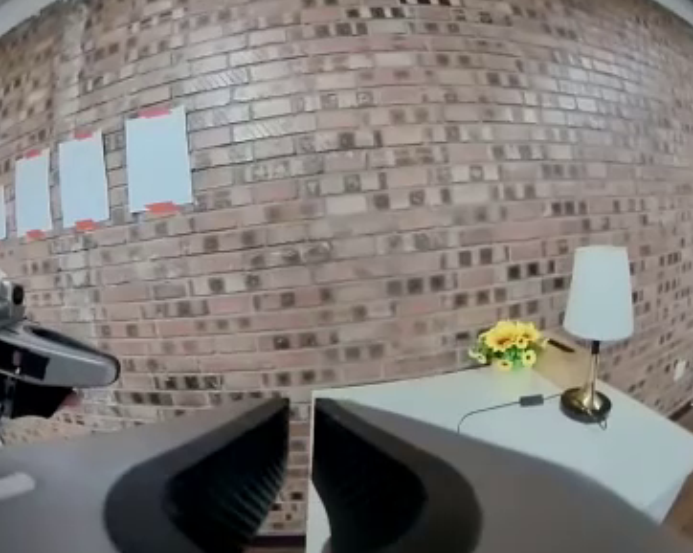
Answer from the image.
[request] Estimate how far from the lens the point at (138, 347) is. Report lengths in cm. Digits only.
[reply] 76.8
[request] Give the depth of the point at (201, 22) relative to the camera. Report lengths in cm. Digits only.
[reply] 63.7
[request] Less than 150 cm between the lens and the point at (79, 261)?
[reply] Yep
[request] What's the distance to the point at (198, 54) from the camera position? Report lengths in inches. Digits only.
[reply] 25.8
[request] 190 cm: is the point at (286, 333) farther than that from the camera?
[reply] Nope
